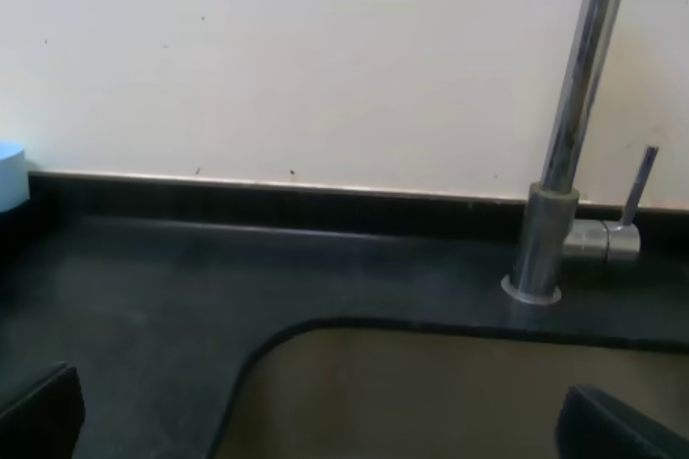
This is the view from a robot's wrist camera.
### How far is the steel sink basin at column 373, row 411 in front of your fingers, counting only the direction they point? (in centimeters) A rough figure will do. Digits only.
20

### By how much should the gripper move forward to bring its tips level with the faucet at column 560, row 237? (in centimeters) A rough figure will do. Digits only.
27

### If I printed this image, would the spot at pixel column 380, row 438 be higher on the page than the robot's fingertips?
no

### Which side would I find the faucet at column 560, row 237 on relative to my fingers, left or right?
right

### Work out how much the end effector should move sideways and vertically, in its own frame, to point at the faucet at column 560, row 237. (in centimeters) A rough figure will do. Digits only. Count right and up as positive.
19, -12

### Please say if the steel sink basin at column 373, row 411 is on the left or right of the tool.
right

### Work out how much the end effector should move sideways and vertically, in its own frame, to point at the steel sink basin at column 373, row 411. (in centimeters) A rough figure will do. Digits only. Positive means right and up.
4, -24

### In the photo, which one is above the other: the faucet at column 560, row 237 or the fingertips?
the faucet at column 560, row 237

